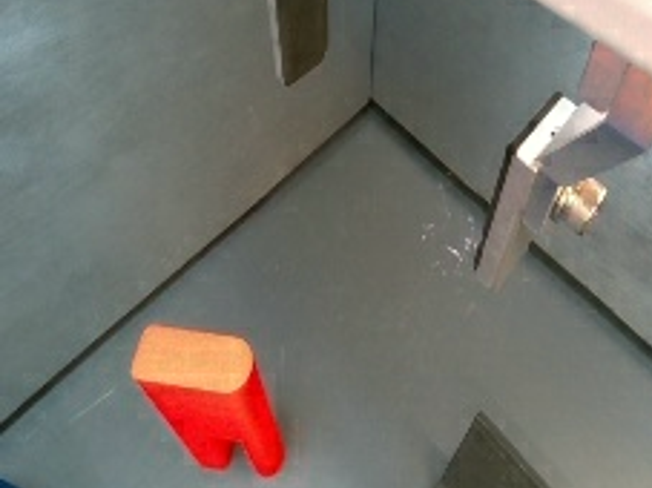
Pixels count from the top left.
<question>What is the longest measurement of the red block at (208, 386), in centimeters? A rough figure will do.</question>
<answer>About 10 cm</answer>
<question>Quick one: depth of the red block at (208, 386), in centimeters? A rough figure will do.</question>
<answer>About 19 cm</answer>
